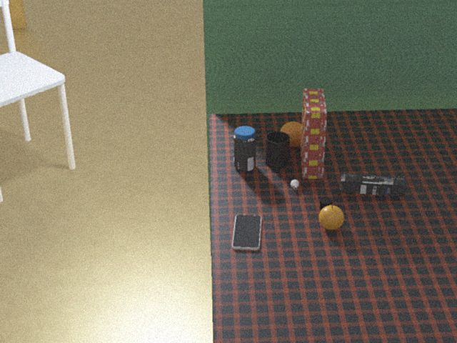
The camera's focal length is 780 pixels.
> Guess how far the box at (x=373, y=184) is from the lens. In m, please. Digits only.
2.19
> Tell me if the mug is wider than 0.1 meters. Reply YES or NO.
NO
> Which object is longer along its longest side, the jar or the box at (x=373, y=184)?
box
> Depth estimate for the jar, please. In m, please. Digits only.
2.27
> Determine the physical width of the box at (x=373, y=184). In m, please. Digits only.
0.05
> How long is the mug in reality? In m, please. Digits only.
0.11
